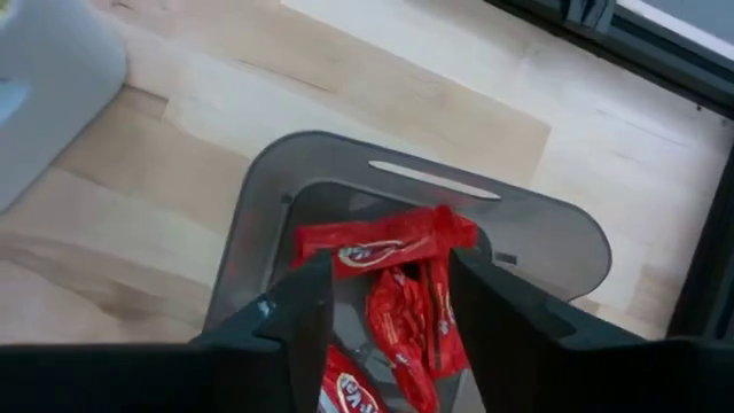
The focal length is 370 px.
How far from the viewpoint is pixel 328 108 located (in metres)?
0.212

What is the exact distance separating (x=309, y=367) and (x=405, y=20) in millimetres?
203

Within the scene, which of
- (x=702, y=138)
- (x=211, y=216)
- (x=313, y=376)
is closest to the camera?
(x=313, y=376)

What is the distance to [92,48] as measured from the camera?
0.163 m

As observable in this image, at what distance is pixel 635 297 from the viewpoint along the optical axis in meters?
0.228

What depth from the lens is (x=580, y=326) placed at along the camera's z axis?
0.213ft

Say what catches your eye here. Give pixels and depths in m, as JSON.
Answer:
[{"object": "grey bin", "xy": [257, 218], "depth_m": 0.141}]

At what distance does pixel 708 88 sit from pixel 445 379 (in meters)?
0.231

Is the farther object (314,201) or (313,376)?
(314,201)

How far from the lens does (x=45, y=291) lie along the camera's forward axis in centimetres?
19.6

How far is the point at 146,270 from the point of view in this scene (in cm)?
20.1

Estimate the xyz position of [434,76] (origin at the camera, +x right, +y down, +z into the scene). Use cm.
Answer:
(4.0, -7.5, 21.8)

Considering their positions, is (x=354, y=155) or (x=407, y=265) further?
(x=407, y=265)

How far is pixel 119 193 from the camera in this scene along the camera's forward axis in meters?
0.200

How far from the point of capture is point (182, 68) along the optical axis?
204 mm

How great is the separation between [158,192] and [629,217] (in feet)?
0.905

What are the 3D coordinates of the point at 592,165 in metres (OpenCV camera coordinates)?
(0.138, -0.024, 0.226)

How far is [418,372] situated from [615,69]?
8.43 inches
